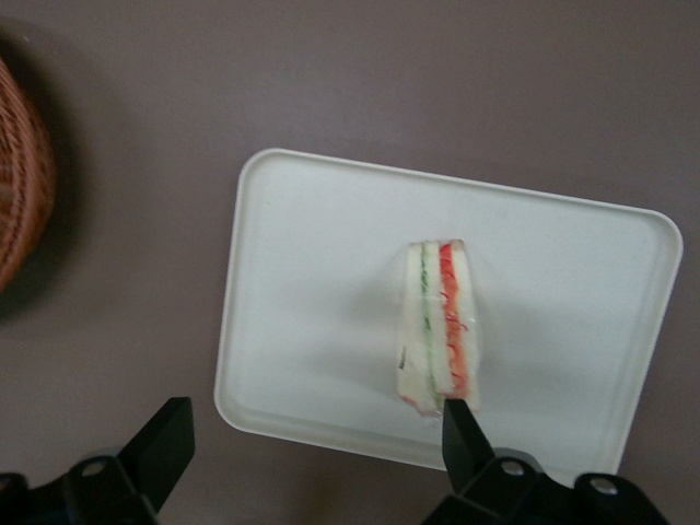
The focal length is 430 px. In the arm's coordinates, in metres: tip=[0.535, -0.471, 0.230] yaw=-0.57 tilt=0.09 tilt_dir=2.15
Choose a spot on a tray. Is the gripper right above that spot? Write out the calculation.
Tray: at (307, 284)
Where the gripper would land: (359, 294)
Offset right in the picture ≈ -0.047 m
Offset up in the picture ≈ 0.009 m
Picture right, in the arm's axes = (cos(yaw), sin(yaw)) = (cos(-0.57), sin(-0.57)) = (0.842, -0.540)
Picture up, in the arm's axes = (-sin(yaw), cos(yaw)) = (0.540, 0.842)
Move = offset right × picture right + offset up × picture up = -0.047 × (0.842, -0.540) + 0.009 × (0.540, 0.842) = (-0.035, 0.033) m
Target = tip + move = (0.535, -0.471) + (-0.035, 0.033) = (0.500, -0.438) m
Distance to move = √((-0.035)² + 0.033²) = 0.048 m
Lined up (within 0.02 m)? 0.048 ≥ 0.02, so no
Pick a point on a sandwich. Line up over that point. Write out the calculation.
Sandwich: at (438, 329)
Where the gripper would land: (359, 294)
Offset right in the picture ≈ 0.064 m
Offset up in the picture ≈ -0.014 m
Picture right, in the arm's axes = (cos(yaw), sin(yaw)) = (cos(-0.57), sin(-0.57)) = (0.842, -0.540)
Picture up, in the arm's axes = (-sin(yaw), cos(yaw)) = (0.540, 0.842)
Move = offset right × picture right + offset up × picture up = 0.064 × (0.842, -0.540) + (-0.014) × (0.540, 0.842) = (0.046, -0.046) m
Target = tip + move = (0.535, -0.471) + (0.046, -0.046) = (0.581, -0.517) m
Distance to move = √(0.046² + (-0.046)²) = 0.065 m
Lined up before moving (within 0.02 m)? 0.065 ≥ 0.02, so no
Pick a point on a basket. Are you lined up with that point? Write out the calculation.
Basket: at (22, 176)
Where the gripper would land: (359, 294)
Offset right in the picture ≈ -0.260 m
Offset up in the picture ≈ 0.104 m
Picture right, in the arm's axes = (cos(yaw), sin(yaw)) = (cos(-0.57), sin(-0.57)) = (0.842, -0.540)
Picture up, in the arm's axes = (-sin(yaw), cos(yaw)) = (0.540, 0.842)
Move = offset right × picture right + offset up × picture up = -0.260 × (0.842, -0.540) + 0.104 × (0.540, 0.842) = (-0.163, 0.228) m
Target = tip + move = (0.535, -0.471) + (-0.163, 0.228) = (0.372, -0.243) m
Distance to move = √((-0.163)² + 0.228²) = 0.280 m
Lined up (within 0.02 m)? 0.280 ≥ 0.02, so no
